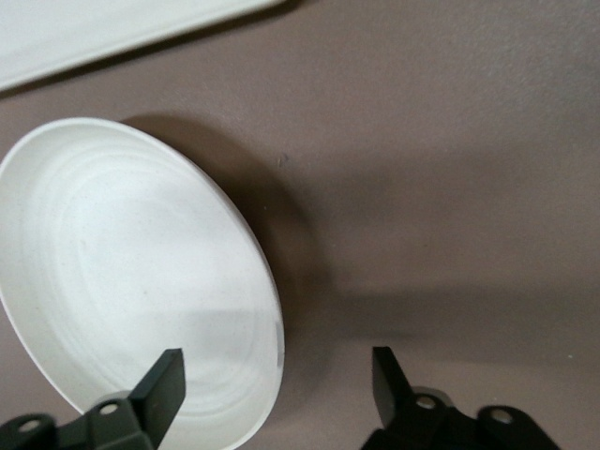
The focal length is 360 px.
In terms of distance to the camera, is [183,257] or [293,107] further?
[183,257]

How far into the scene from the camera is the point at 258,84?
0.524ft

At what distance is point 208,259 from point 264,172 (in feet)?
0.187

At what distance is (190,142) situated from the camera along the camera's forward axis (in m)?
0.180

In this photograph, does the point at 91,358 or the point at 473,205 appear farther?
the point at 91,358

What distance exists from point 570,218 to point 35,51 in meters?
0.266

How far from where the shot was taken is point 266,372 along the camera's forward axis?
187 millimetres

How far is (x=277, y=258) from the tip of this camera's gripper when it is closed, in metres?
0.047

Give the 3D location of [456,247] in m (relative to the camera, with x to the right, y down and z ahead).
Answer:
(0.064, 0.008, 0.150)

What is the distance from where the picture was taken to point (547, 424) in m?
0.156

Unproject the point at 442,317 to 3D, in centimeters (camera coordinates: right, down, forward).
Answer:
(6.2, 4.0, 16.0)

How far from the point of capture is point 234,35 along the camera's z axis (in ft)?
0.514

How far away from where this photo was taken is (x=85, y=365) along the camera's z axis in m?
0.246

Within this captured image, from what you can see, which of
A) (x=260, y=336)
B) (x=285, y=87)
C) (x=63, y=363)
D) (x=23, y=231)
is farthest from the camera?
(x=63, y=363)

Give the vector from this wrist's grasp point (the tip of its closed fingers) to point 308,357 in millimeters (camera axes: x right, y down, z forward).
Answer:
(14, 10, 28)

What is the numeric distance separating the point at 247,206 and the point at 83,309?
0.148 m

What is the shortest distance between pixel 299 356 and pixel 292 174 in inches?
3.84

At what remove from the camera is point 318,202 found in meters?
0.165

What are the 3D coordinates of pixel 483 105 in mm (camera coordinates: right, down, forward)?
(66, -44, 132)

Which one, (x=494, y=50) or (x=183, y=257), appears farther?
(x=183, y=257)

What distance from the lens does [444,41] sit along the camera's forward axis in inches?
5.16

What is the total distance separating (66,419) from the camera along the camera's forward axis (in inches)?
11.93

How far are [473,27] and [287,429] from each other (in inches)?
8.65

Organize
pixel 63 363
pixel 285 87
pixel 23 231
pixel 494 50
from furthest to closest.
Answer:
pixel 63 363
pixel 23 231
pixel 285 87
pixel 494 50

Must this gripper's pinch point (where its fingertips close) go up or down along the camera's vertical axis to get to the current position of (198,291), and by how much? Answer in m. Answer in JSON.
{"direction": "up", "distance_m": 0.024}

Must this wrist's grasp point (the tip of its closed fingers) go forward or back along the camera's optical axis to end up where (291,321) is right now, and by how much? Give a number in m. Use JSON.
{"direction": "forward", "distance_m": 0.026}
